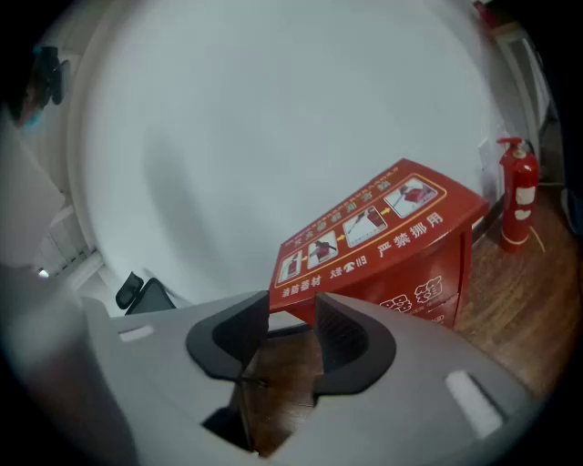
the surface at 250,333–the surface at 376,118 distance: 38 centimeters
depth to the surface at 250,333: 8 centimeters
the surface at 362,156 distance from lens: 25 centimeters
